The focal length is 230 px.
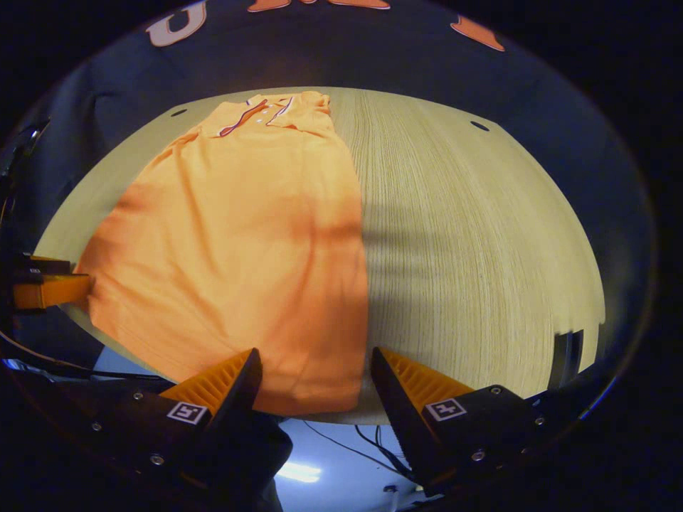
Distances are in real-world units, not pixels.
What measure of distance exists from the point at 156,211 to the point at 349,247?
20.6cm

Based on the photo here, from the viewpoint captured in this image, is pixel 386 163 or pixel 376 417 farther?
pixel 386 163

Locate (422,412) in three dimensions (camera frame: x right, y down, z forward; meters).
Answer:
(0.037, 0.072, 0.069)

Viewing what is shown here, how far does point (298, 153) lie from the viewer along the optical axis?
23.9 cm

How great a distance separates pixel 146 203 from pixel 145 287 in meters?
0.13

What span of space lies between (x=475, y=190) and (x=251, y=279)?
0.872 ft

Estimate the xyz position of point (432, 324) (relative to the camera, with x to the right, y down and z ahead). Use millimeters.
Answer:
(65, 53, 145)

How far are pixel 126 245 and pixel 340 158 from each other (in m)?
0.26

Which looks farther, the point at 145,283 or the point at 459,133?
the point at 459,133

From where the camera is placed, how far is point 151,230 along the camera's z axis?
0.17 metres

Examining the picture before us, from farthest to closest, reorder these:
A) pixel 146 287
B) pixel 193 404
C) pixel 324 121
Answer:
pixel 324 121 → pixel 146 287 → pixel 193 404

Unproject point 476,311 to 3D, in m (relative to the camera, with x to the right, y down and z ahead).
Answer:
(0.106, 0.047, 0.151)

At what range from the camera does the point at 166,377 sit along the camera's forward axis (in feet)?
0.35

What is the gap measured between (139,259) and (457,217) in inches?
12.10

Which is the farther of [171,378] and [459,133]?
[459,133]

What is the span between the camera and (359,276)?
0.16 meters

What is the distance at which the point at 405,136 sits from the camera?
0.30 m

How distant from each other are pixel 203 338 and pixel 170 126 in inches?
22.34

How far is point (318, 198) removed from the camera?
7.85 inches

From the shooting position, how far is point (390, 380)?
0.342ft

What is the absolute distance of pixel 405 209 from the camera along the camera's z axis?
20.3 cm

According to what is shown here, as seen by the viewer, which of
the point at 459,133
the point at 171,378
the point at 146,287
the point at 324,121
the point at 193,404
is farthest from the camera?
the point at 459,133

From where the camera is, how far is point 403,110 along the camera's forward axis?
0.38 meters
